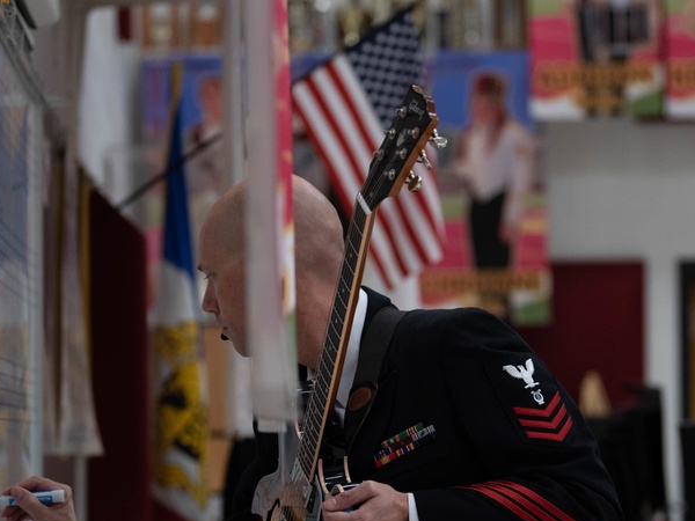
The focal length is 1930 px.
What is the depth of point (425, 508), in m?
2.73
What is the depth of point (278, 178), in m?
2.23
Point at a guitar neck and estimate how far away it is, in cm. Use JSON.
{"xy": [334, 342], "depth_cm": 274.0}
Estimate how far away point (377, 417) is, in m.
2.86
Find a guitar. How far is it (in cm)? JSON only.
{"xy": [305, 475], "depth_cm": 281.2}
